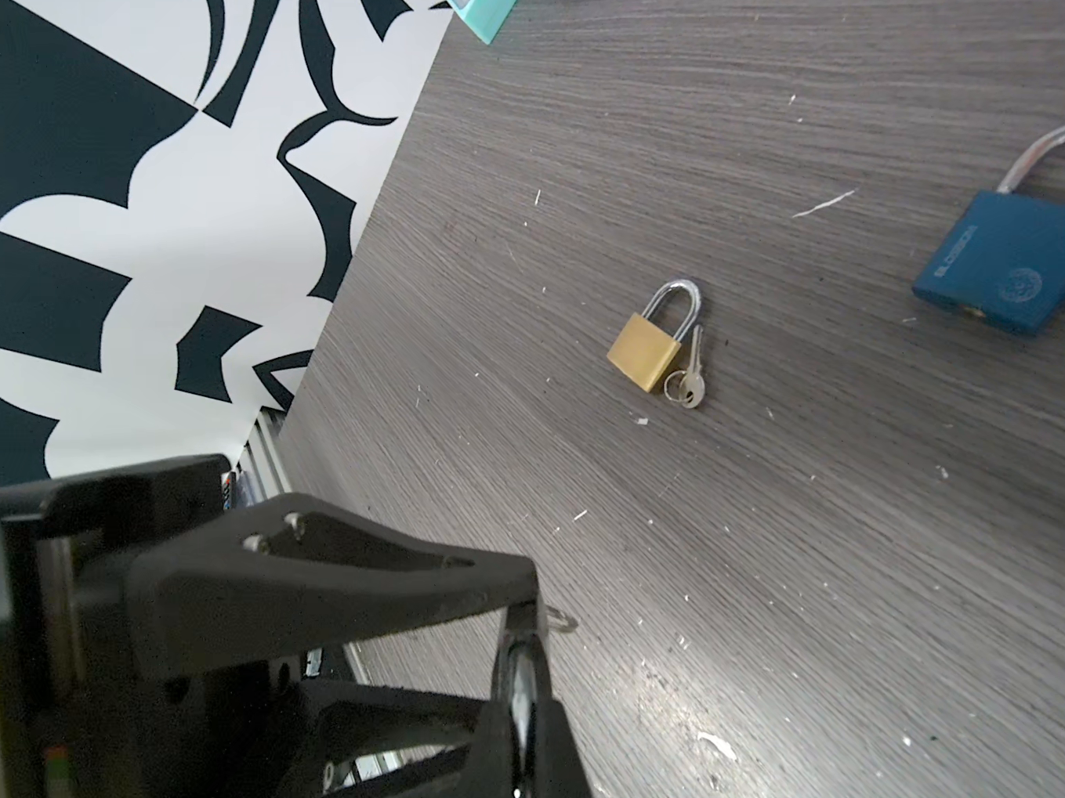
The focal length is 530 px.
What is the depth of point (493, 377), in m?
0.354
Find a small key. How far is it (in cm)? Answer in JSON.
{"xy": [690, 377], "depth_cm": 24.8}
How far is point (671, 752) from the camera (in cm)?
22.3
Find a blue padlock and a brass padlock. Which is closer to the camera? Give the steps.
Blue padlock: at (1013, 259), depth: about 16.6 cm
Brass padlock: at (642, 351), depth: about 26.2 cm
Compare the depths: 16.6 < 26.2
Closer to the camera: blue padlock
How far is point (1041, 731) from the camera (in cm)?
15.2
